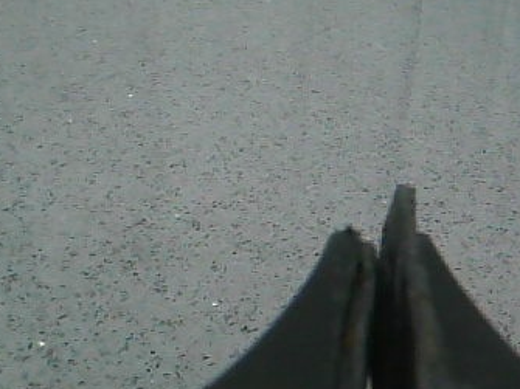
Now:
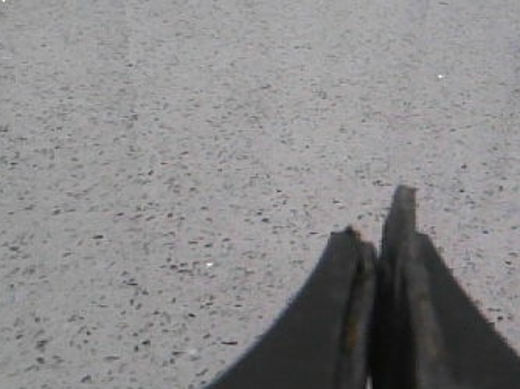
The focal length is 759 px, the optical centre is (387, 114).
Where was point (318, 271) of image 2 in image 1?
on the gripper
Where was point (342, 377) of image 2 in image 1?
on the gripper
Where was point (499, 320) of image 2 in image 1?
out of view
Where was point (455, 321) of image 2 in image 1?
on the gripper
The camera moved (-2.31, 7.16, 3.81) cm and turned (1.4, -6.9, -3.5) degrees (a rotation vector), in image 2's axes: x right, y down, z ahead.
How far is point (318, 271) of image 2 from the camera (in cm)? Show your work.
Match in image 1: it moves with the camera, so can't triangulate
Depth by eye ≈ 10.7 cm
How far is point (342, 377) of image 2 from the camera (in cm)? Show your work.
Match in image 1: it moves with the camera, so can't triangulate
Depth by eye ≈ 7.8 cm
